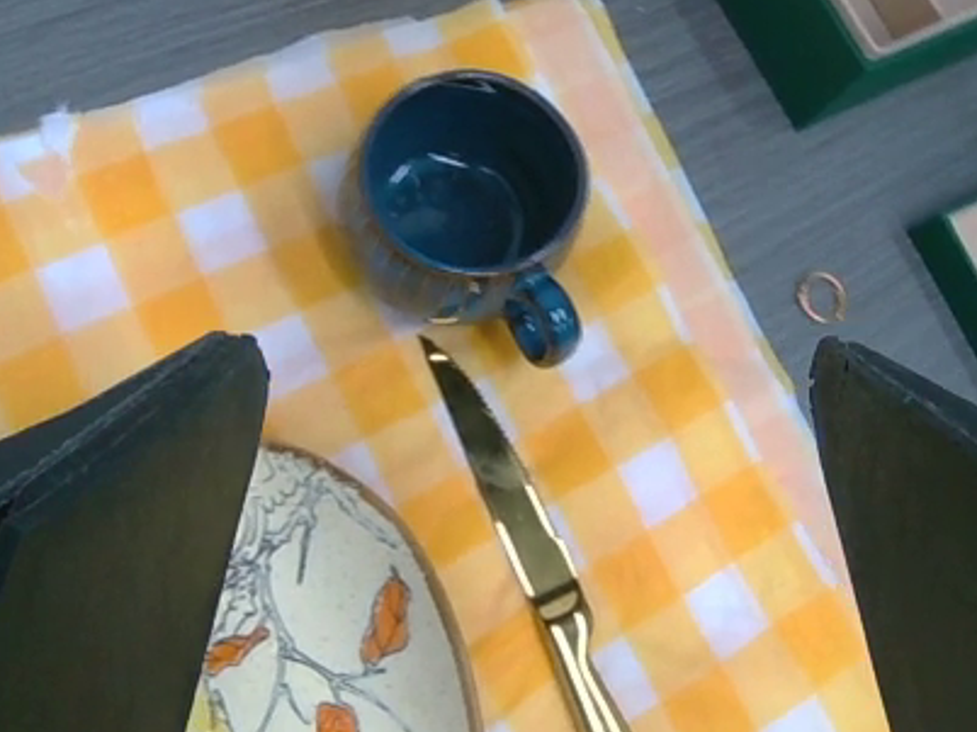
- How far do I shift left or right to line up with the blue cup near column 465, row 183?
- left by 3.1 cm
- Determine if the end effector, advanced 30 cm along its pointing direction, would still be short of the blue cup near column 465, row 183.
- no
